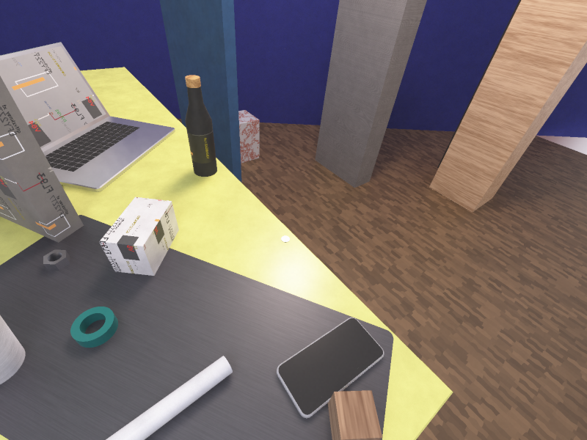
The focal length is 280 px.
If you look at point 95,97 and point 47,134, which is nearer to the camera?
point 47,134

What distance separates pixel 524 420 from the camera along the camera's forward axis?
3.893 feet

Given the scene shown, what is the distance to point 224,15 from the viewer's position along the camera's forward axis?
1.095 meters

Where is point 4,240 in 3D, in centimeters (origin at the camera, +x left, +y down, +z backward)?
(53.8, 3.9, -53.0)

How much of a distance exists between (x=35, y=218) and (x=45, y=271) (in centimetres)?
9.9

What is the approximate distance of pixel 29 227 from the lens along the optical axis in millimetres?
544

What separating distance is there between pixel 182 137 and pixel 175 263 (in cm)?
50.8

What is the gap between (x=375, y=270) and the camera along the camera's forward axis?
171.4cm

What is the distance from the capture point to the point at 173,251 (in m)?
0.541

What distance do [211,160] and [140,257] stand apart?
331 mm

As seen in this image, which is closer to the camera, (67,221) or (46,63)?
(67,221)

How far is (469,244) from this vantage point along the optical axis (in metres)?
1.958

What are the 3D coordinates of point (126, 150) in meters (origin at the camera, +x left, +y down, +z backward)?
(0.454, -0.189, -0.775)

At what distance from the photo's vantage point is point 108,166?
2.336 ft

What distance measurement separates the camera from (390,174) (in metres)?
2.551

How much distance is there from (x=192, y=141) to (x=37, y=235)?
35.6 cm
